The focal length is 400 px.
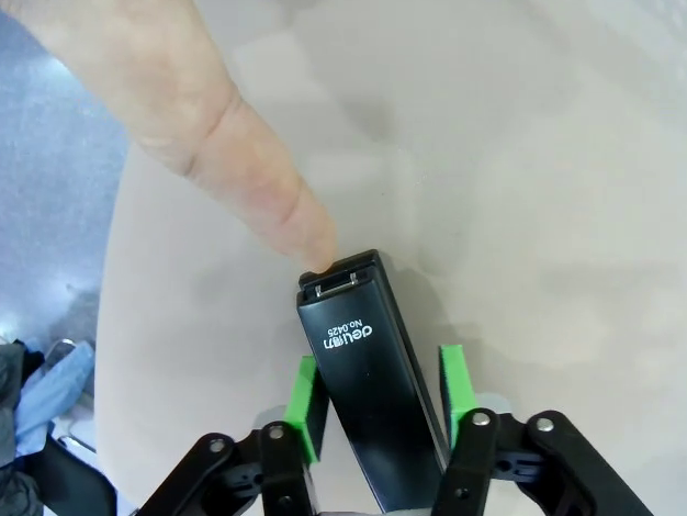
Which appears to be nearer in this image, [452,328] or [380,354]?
[380,354]

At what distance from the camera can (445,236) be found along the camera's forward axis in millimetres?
152

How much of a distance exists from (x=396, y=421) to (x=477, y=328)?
0.062 m

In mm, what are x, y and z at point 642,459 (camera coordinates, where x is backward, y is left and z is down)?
(-188, -202, 135)

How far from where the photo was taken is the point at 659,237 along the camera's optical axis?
0.488ft

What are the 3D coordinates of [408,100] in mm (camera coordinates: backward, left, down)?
(-138, -24, -58)

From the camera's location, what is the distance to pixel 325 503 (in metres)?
0.194

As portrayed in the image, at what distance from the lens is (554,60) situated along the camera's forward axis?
0.430ft

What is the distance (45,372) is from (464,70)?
4.787ft

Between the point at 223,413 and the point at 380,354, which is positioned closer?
the point at 380,354

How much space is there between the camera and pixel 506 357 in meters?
0.166

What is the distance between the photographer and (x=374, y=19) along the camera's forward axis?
0.426ft

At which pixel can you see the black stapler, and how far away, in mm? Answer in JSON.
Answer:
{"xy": [365, 367], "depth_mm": 122}

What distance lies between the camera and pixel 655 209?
0.145 metres

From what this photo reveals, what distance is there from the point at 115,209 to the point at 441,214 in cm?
13.7

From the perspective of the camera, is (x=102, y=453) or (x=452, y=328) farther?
(x=102, y=453)

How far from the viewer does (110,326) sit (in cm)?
16.7

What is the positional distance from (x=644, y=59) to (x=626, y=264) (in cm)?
9.7
